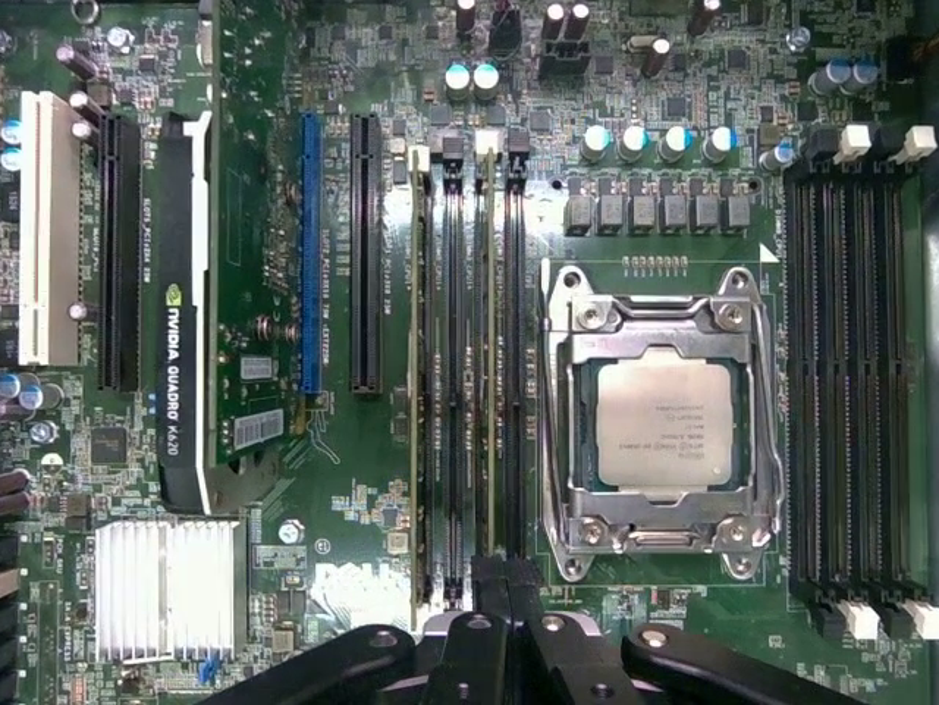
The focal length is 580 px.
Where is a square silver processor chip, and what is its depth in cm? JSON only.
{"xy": [663, 423], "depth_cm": 18.5}
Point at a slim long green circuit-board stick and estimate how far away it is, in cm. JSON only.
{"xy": [483, 369], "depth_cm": 19.1}
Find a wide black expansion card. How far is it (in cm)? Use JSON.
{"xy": [184, 294], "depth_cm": 12.3}
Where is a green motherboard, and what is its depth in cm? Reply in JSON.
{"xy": [368, 486], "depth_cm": 19.2}
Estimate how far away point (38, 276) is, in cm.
17.8
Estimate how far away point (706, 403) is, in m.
0.185
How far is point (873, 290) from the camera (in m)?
0.191
